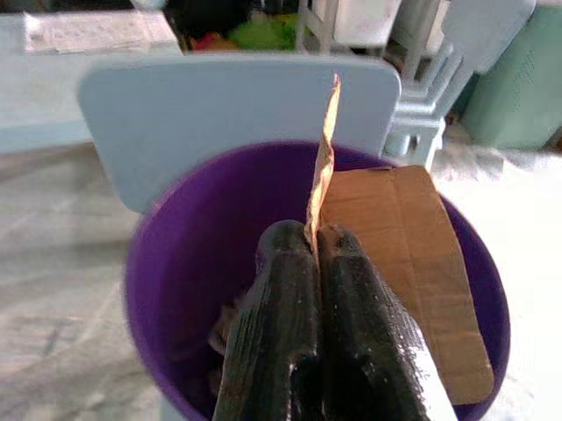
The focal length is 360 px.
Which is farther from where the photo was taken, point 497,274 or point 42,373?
point 42,373

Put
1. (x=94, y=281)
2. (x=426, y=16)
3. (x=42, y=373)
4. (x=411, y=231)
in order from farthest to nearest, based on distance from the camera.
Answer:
(x=426, y=16) → (x=94, y=281) → (x=42, y=373) → (x=411, y=231)

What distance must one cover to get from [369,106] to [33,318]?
0.880 meters

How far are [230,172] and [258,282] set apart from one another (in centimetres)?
29.6

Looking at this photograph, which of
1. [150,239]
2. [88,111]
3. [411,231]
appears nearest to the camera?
[411,231]

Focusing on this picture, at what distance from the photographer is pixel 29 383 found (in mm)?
750

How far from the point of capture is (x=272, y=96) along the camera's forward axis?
0.426 m

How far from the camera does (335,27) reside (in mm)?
1209

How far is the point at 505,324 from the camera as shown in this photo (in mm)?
259

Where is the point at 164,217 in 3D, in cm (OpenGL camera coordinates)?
(-10.0, -0.5, -30.2)

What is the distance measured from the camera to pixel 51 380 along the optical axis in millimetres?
757

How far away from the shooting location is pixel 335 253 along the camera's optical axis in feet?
0.250

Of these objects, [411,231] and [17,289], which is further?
[17,289]

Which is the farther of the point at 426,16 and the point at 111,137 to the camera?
the point at 426,16

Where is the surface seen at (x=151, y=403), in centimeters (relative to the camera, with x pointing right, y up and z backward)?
(-27.5, -40.4, -74.6)

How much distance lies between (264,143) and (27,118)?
470mm

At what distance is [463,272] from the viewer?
0.135m

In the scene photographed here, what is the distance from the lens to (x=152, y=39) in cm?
84.7

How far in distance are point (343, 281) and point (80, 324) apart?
3.093 ft

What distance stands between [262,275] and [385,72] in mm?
438

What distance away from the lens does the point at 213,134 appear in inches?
17.22

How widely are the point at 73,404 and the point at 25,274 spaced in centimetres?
36.9

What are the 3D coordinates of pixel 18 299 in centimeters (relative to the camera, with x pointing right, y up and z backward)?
(-63.9, -21.4, -86.1)
